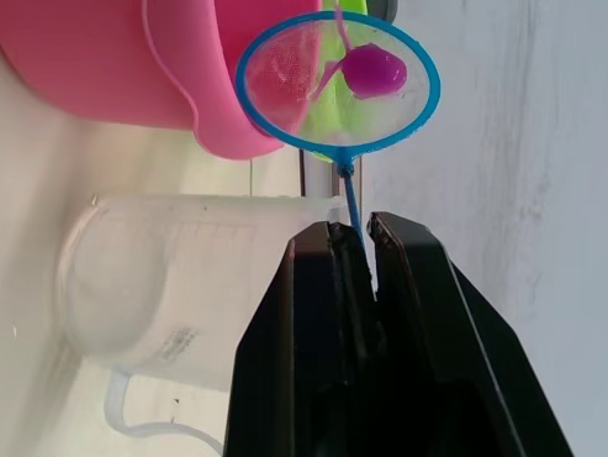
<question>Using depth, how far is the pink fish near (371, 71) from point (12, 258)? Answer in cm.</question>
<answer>15.6</answer>
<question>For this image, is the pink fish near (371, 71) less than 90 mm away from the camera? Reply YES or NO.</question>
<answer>NO</answer>
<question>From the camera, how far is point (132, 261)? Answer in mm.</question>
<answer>215</answer>
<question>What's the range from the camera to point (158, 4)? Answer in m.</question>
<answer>0.139</answer>
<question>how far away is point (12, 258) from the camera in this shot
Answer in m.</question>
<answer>0.193</answer>
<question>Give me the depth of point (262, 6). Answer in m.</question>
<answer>0.226</answer>
